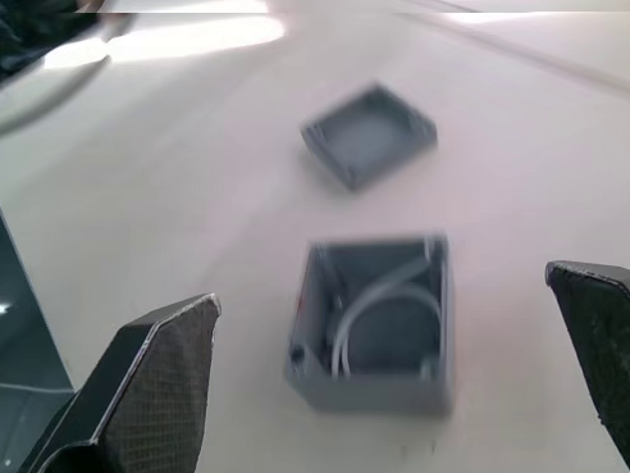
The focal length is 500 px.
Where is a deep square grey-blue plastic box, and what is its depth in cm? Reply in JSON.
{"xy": [386, 127], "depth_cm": 37.0}
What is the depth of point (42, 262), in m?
0.37
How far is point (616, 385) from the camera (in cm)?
7.9
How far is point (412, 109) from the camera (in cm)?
37.2
